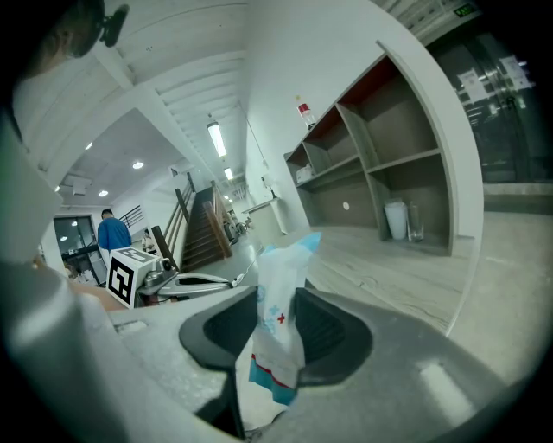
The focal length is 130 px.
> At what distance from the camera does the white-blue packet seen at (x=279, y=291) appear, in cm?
About 9.3 cm
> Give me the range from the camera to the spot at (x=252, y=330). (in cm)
About 8.6 cm
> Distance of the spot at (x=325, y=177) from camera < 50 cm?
No
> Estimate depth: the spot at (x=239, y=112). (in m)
About 2.006 m
